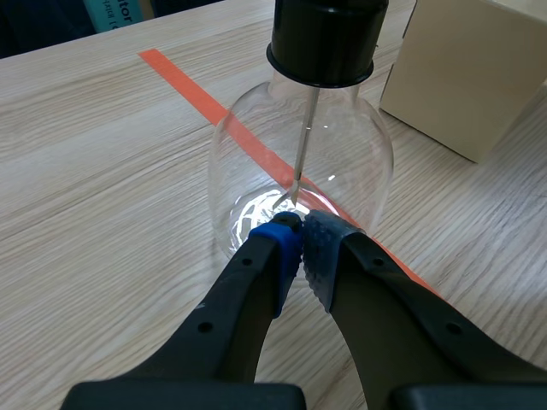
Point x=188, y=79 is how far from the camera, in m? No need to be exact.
0.30 m
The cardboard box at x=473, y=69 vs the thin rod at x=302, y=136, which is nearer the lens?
The thin rod
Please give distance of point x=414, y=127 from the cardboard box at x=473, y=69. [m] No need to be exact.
0.06 m
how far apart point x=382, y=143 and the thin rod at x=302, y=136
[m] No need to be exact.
0.04 m
